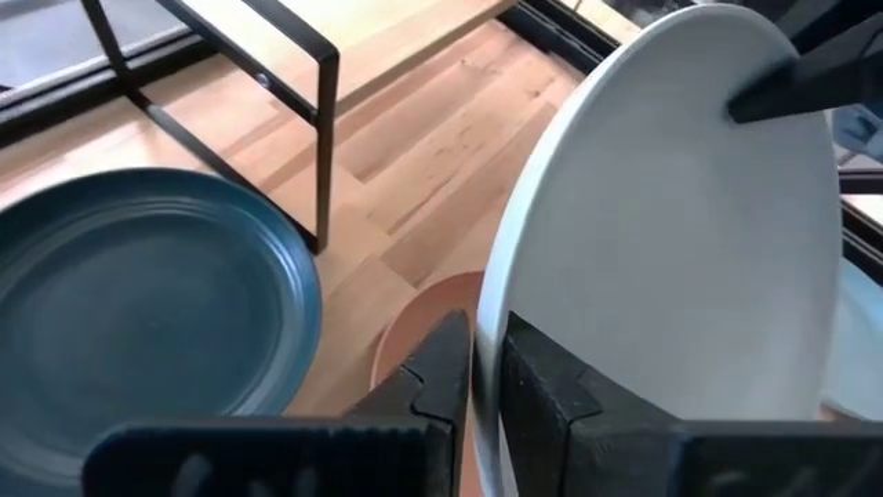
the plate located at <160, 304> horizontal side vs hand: Left.
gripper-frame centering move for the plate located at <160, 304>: Left: 187 millimeters; down: 69 millimeters.
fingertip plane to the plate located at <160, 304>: 150 millimeters.
